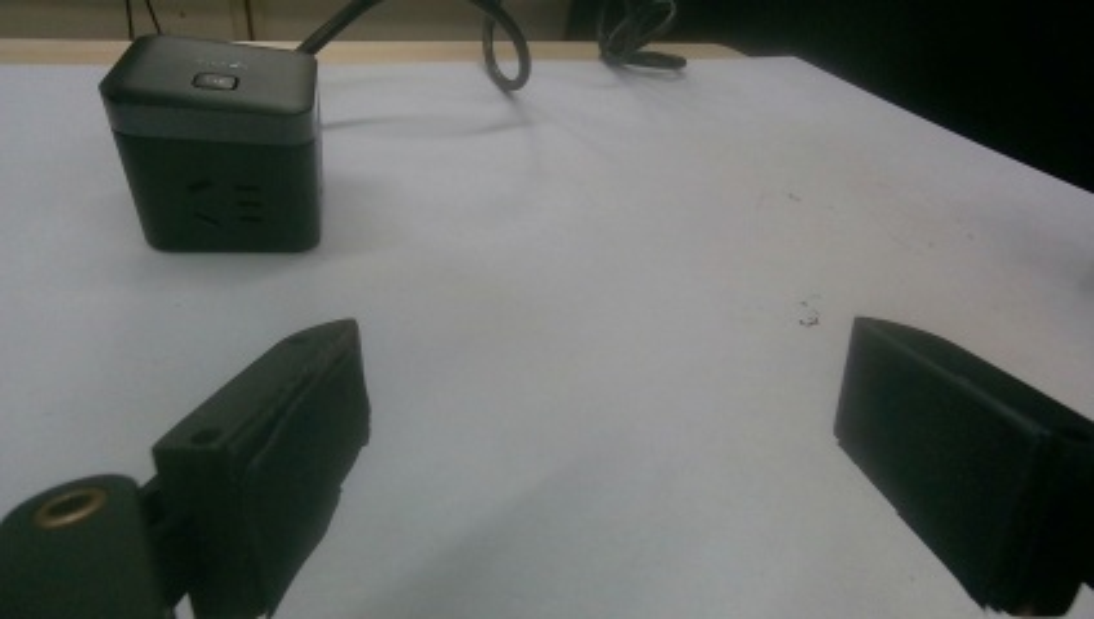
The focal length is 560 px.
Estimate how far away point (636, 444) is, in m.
0.183
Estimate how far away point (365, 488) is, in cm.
15.2
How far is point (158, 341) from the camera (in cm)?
17.4
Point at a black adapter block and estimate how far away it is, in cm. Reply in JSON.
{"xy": [210, 101], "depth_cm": 17.7}
